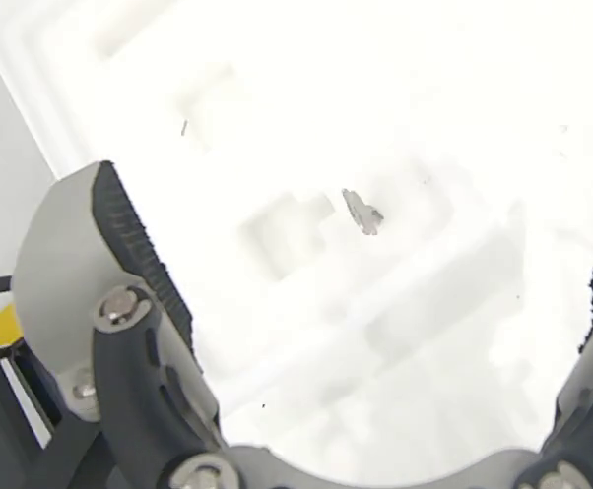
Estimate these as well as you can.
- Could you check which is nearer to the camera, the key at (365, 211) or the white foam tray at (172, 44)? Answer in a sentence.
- Between the key at (365, 211) and the white foam tray at (172, 44), the one that comes first in depth is the key.
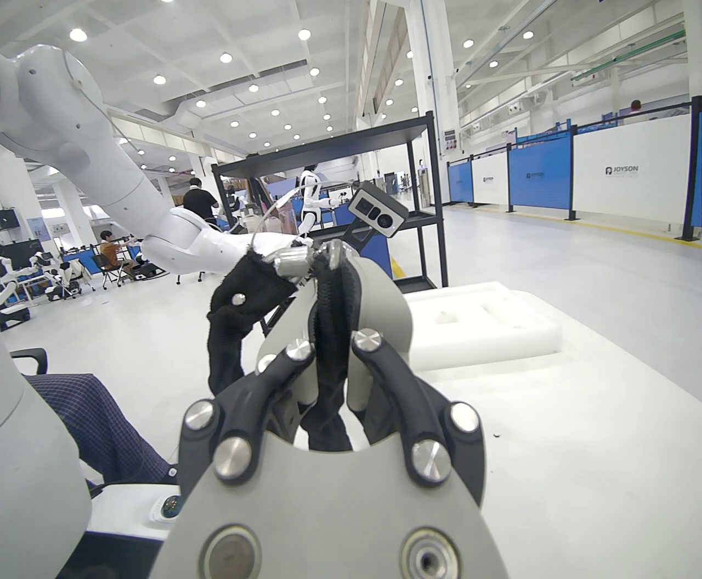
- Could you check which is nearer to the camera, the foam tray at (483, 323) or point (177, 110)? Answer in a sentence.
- Between the foam tray at (483, 323) and point (177, 110), the one that comes first in depth is the foam tray at (483, 323).
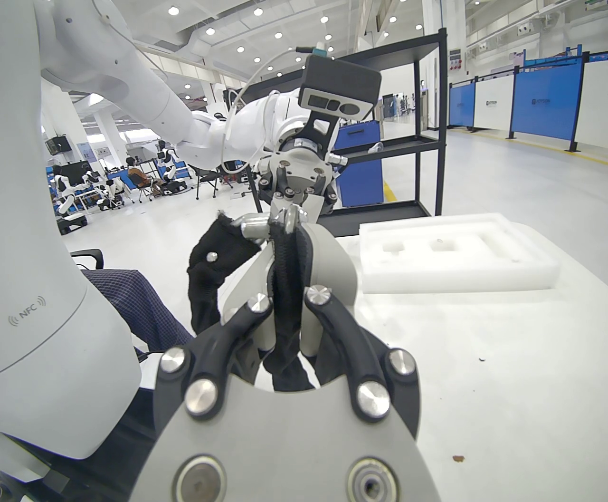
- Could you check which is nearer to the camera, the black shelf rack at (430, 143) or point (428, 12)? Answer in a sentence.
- Between the black shelf rack at (430, 143) and point (428, 12), the one that comes first in depth is the black shelf rack at (430, 143).
